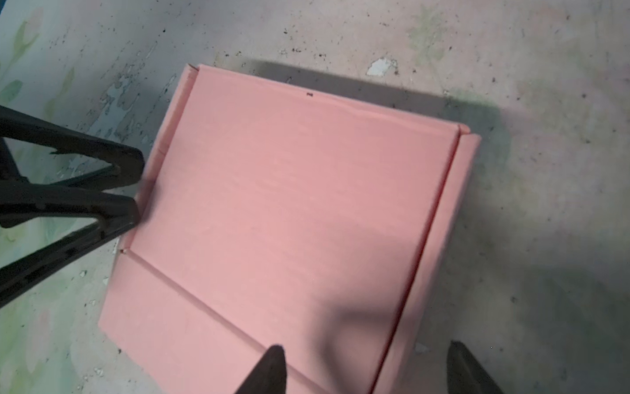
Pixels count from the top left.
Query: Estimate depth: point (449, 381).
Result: Looks like 8.9 cm.
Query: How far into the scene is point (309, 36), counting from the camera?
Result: It's 19.6 cm away.
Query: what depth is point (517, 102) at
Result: Close to 12.6 cm.
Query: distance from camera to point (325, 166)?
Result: It's roughly 12.3 cm from the lens.
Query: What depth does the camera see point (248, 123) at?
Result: 14.8 cm, roughly.
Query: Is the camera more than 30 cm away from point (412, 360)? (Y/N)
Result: N.
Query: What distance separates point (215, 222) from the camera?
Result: Maybe 14.7 cm.
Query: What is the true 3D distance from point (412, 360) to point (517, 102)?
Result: That's roughly 12.2 cm.
